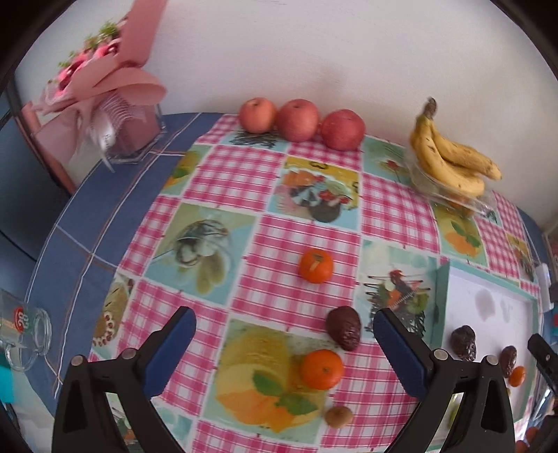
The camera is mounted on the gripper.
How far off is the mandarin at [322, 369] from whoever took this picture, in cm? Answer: It's 15.3 cm away.
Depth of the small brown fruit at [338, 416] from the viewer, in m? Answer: That's 0.139 m.
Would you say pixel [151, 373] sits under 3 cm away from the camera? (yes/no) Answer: No.
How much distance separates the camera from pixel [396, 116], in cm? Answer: About 30.7 cm.
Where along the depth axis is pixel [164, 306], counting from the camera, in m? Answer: Somewhere near 0.200 m.
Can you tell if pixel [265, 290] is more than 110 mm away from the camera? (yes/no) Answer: Yes.
